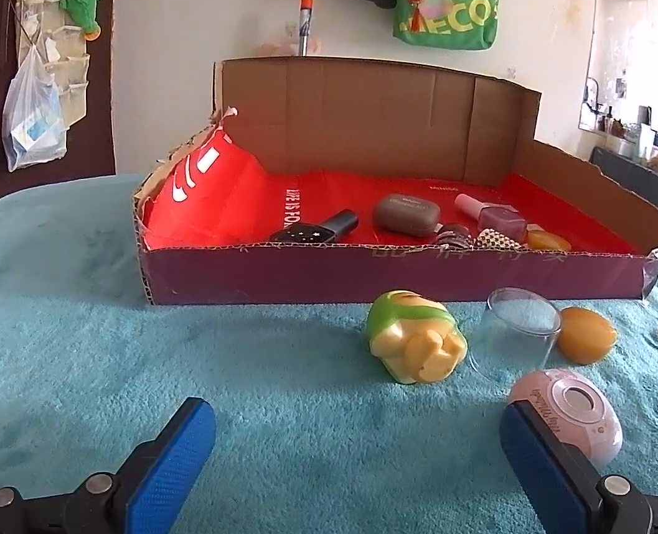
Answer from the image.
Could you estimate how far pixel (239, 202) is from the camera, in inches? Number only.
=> 12.1
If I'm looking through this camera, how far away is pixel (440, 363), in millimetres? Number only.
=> 143
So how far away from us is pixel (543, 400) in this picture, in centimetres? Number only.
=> 12.2
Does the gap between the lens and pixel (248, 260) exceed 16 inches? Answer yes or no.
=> no
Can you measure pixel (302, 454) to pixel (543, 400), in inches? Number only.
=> 3.6
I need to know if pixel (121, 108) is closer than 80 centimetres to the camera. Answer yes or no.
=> no
